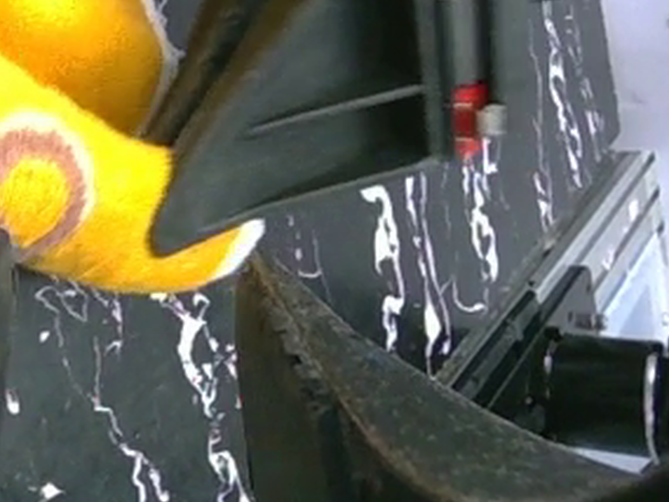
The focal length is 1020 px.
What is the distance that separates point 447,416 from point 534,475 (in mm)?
18

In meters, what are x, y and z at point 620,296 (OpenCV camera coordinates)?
(0.194, 0.029, 0.766)

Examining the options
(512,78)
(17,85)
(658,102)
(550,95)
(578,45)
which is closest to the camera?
(17,85)

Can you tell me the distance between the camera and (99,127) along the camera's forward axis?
8.77 inches

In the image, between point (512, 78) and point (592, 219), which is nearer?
point (512, 78)

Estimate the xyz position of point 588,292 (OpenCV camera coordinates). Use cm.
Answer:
(15.6, 2.4, 69.5)

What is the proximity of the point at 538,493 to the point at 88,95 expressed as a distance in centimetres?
21.0

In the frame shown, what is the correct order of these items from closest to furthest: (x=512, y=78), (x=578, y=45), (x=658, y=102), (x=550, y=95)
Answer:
(x=512, y=78), (x=550, y=95), (x=578, y=45), (x=658, y=102)

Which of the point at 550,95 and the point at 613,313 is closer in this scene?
the point at 550,95

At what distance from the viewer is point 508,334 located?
57.9 centimetres

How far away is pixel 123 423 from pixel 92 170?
0.366 ft

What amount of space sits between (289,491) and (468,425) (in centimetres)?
2.3

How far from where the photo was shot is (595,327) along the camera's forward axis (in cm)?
69.1

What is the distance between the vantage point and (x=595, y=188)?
72.6 cm

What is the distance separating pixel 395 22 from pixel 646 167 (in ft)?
2.00

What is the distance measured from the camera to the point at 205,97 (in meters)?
0.26

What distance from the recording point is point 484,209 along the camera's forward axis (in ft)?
1.83

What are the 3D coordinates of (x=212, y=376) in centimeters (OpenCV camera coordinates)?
(-4.2, 4.2, 34.5)

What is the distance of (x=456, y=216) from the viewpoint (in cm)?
52.6

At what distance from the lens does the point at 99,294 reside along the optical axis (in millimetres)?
296

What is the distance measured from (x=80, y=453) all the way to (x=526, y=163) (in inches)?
15.37

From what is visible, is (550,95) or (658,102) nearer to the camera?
(550,95)

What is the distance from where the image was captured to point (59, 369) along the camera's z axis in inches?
11.09
